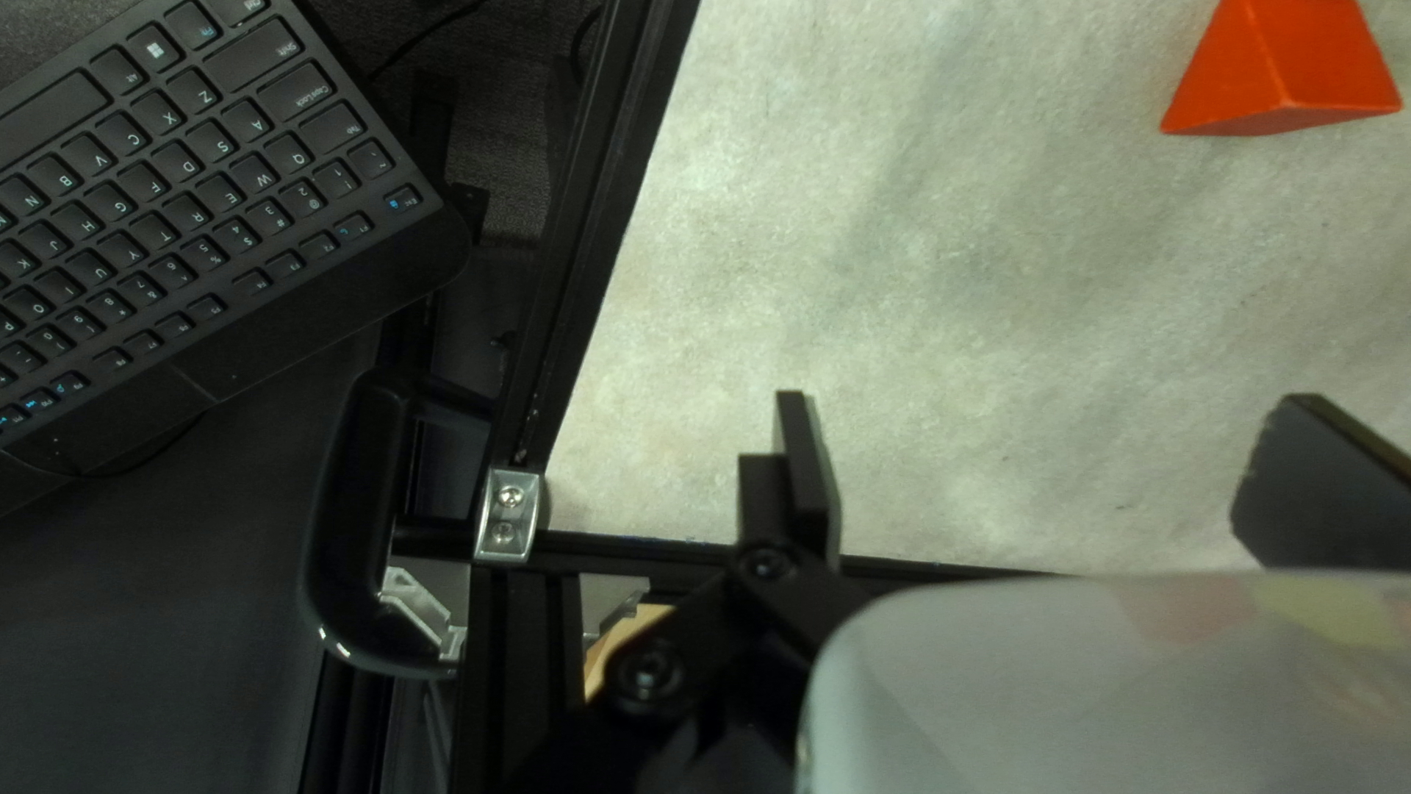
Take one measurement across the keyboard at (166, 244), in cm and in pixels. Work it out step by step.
Physical size ≈ 18.2 cm
Opposite edges: (64, 52), (242, 388)
Size in the image = √((242 − 64)² + (388 − 52)²) = 380 px
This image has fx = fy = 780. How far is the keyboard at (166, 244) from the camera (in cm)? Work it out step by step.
Depth = focal length × physical size / size in the image = 780 × 18.2 / 380 = 37.4 cm
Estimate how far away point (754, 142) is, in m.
0.218
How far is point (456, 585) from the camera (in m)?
0.270
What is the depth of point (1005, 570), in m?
0.389
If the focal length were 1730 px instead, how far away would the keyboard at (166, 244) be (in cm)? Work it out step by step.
Depth = focal length × physical size / size in the image = 1730 × 18.2 / 380 = 82.9 cm
